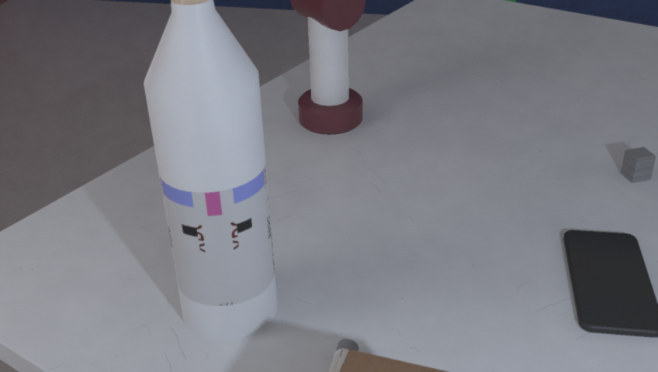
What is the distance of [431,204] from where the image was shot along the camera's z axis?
0.854m

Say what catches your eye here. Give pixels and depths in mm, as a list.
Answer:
- block (638, 164): 866 mm

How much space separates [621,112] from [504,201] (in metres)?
0.289

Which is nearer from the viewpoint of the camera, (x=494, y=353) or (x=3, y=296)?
(x=494, y=353)

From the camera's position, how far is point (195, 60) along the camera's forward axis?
0.553 metres

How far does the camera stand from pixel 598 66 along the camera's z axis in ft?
3.824

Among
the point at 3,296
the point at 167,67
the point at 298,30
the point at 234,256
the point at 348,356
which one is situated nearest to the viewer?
the point at 348,356

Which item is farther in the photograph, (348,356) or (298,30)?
(298,30)

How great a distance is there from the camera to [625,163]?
0.884 m

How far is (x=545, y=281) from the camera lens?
73.4cm

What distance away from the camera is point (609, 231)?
2.629 feet

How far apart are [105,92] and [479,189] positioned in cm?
220.1

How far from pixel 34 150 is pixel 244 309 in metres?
1.993

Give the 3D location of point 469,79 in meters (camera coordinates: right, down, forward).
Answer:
(0.209, -0.158, 1.137)

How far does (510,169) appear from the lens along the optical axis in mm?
914

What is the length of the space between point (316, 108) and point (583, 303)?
1.434 ft

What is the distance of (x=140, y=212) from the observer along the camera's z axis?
0.856m

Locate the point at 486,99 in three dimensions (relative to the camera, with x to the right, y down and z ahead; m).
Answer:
(0.222, -0.122, 1.078)
